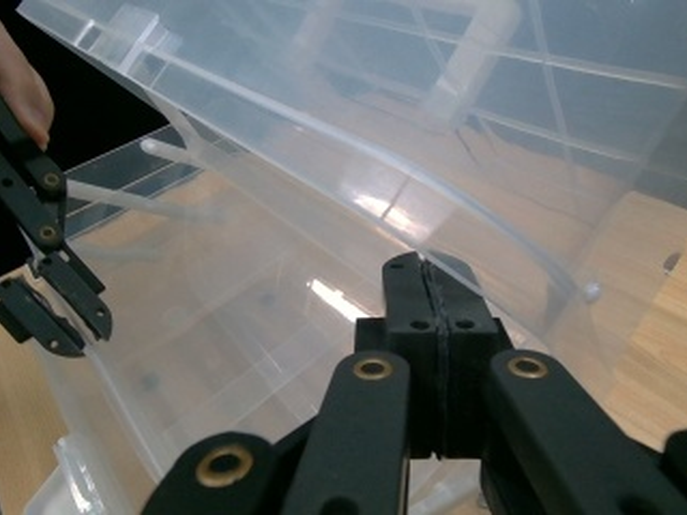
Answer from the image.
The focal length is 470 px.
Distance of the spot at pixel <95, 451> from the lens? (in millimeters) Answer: 254
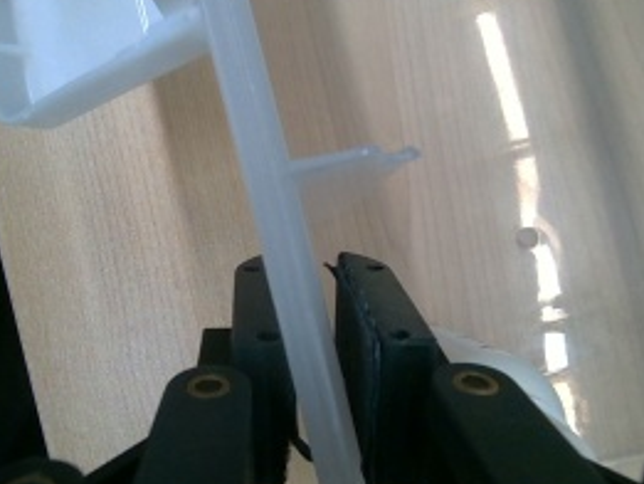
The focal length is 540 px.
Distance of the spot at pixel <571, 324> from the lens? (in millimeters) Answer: 167
